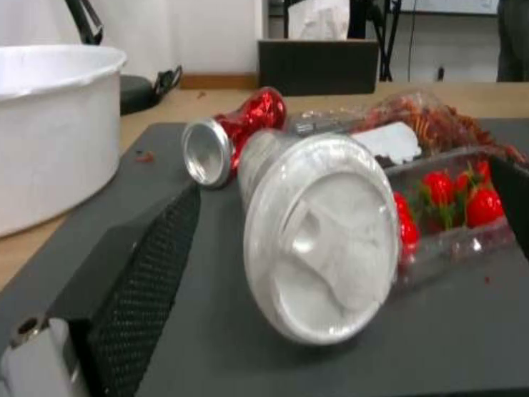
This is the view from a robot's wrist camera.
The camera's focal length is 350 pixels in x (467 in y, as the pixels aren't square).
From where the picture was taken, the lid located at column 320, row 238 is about 7 in away.
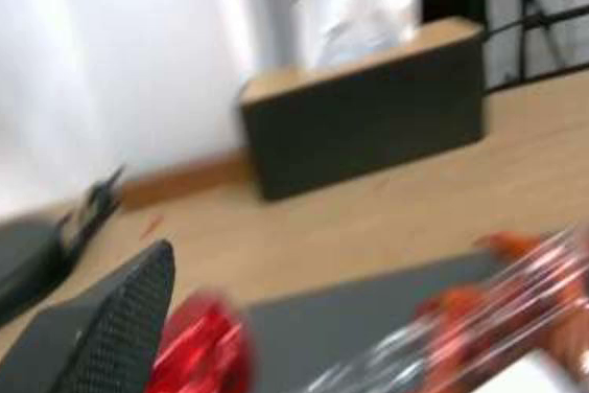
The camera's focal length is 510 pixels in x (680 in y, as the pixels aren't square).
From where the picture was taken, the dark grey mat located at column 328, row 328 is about 14 in away.
